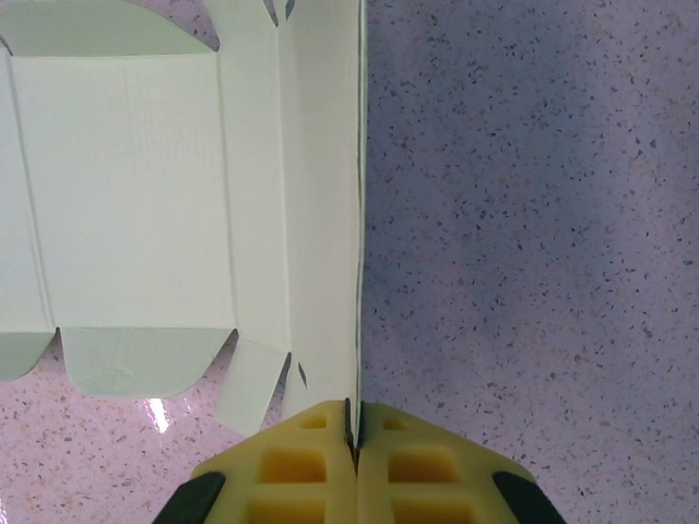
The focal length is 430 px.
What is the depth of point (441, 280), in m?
0.242
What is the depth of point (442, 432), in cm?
7.5
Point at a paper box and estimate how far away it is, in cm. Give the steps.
Pixel: (182, 177)
Opposite edges: (182, 32), (182, 389)
Size in pixels = 389 − 32 = 357 px
Real size ≈ 17.6 cm
Distance from the camera = focal length × real size / size in pixels = 430 × 17.6 / 357 = 21.2 cm
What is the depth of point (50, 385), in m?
0.237
